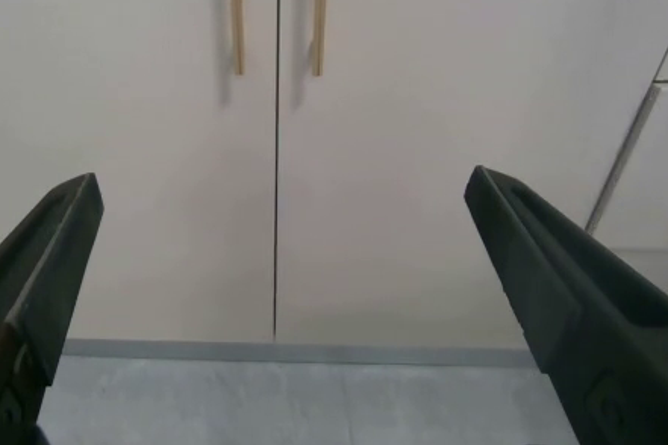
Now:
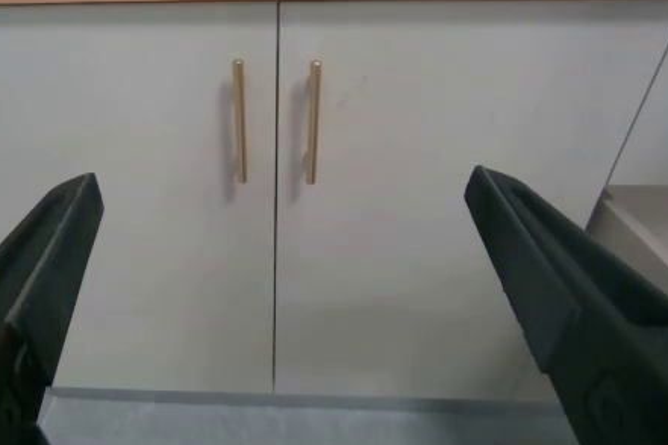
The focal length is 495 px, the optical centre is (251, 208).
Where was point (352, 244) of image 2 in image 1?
[362, 159]
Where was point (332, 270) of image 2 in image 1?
[340, 191]
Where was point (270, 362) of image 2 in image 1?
[271, 306]
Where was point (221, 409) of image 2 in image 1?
[218, 365]
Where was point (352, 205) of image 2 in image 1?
[363, 109]
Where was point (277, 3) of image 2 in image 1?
out of view
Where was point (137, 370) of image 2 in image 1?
[125, 316]
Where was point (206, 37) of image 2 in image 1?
out of view
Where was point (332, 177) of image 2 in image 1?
[341, 74]
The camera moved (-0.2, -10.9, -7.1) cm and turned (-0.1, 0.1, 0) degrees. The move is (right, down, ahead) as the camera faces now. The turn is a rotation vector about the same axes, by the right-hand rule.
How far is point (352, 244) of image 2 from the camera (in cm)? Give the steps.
Match in image 1: (362, 159)
Lens distortion: small
Corrected for the turn = (362, 159) rotated by (0.1, -0.1, 0) degrees = (361, 158)
Disparity in y = 158 - 244 = -86 px
Pixels from centre = 158 - 208 = -50 px
Depth = (focal length * move down - pixels from centre * move ahead) / disparity = (495 * (-10.9) - (-50) * (-7.1)) / (-86) = (-5395.5 - 355) / (-86) = -5750.5 / (-86) = 66.9 cm
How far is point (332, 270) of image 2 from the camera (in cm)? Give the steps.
Match in image 1: (340, 191)
Lens distortion: small
Corrected for the turn = (340, 191) rotated by (0.1, -0.1, 0) degrees = (339, 190)
Disparity in y = 190 - 270 = -80 px
Pixels from centre = 190 - 208 = -18 px
Depth = (focal length * move down - pixels from centre * move ahead) / disparity = (495 * (-10.9) - (-18) * (-7.1)) / (-80) = (-5395.5 - 127.8) / (-80) = -5523.3 / (-80) = 69.0 cm
